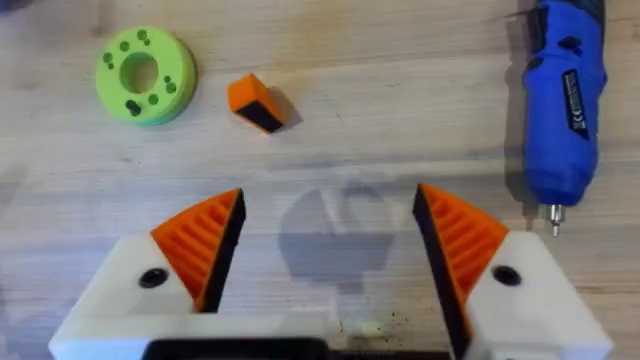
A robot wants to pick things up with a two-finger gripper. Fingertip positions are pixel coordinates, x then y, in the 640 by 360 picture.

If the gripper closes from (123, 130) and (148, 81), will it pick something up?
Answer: Yes

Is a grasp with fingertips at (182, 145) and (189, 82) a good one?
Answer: No

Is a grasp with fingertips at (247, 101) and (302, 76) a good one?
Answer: No

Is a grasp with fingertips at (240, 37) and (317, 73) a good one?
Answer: No

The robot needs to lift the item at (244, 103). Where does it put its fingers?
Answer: [[228, 115], [280, 87]]

